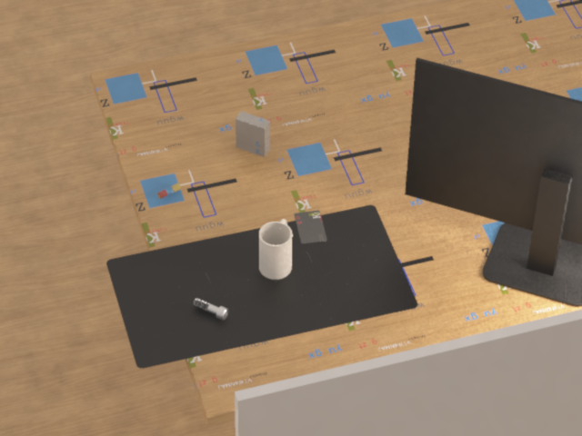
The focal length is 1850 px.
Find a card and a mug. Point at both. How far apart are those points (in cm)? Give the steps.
Card: at (310, 227), depth: about 382.8 cm
Mug: at (275, 250), depth: about 366.7 cm
Gap across the image: about 8.3 cm
Depth gap = 382.8 - 366.7 = 16.1 cm
Total distance = sqrt(gap across the image^2 + depth gap^2) = sqrt(8.3^2 + 16.1^2) = 18.1 cm
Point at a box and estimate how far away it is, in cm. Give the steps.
Position in the image: (252, 133)
Edges: (235, 128), (269, 140)
Size in the image = sqrt((269 - 235)^2 + (140 - 128)^2) = 36 px
True size: about 7.8 cm
Depth = focal length * true size / size in the image = 1850 * 7.8 / 36 = 400.8 cm
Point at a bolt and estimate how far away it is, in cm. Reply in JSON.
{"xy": [212, 309], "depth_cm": 365.5}
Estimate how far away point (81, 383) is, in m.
4.564
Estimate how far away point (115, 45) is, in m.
5.392
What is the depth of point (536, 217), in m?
3.631
